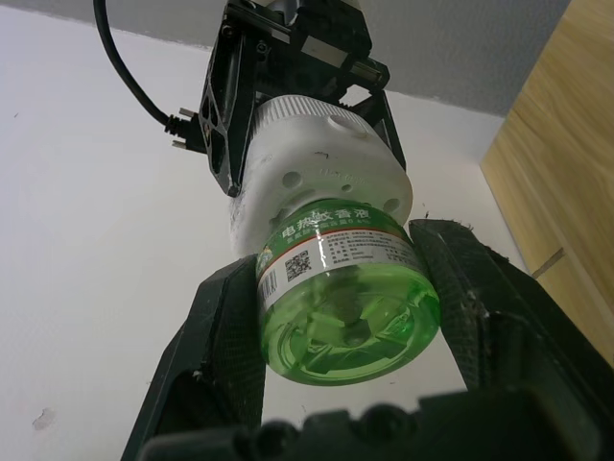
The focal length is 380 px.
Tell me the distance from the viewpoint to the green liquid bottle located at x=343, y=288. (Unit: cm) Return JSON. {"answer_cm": 7.7}
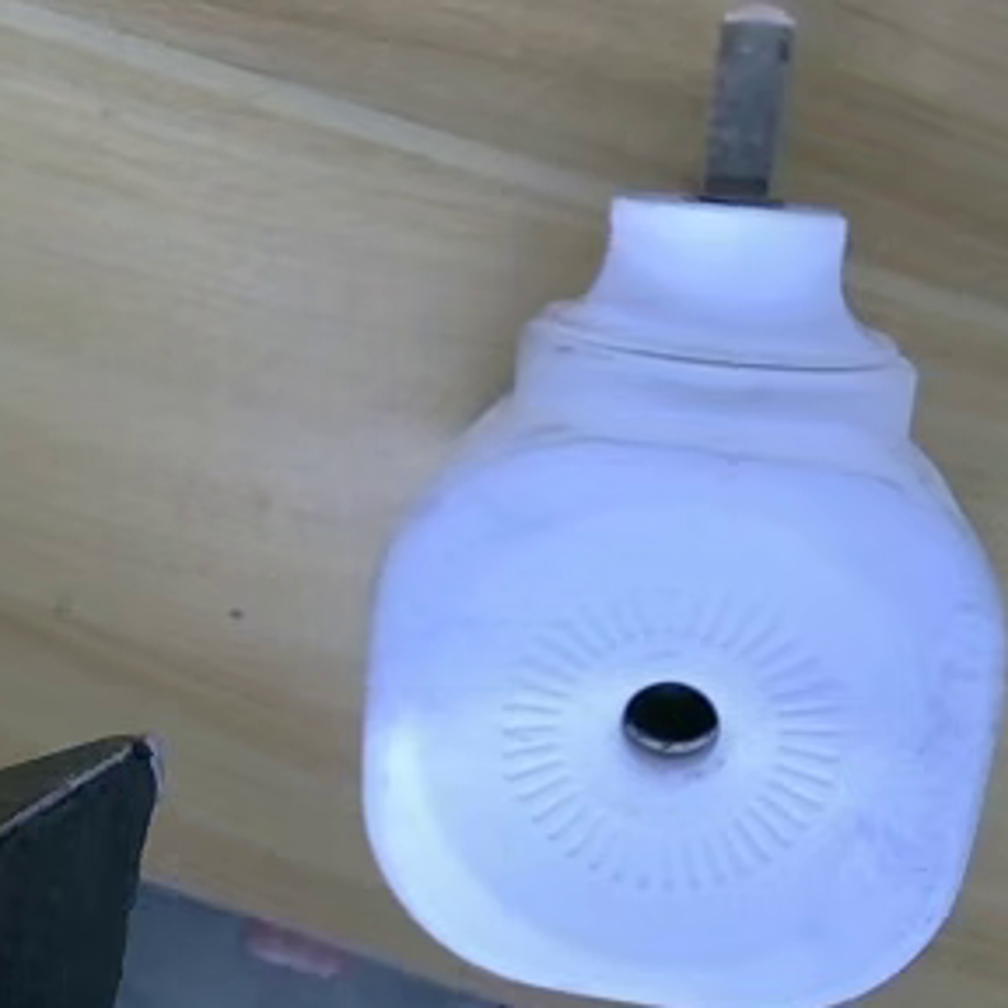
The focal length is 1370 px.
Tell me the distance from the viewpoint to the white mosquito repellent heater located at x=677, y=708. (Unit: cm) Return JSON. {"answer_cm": 11.6}
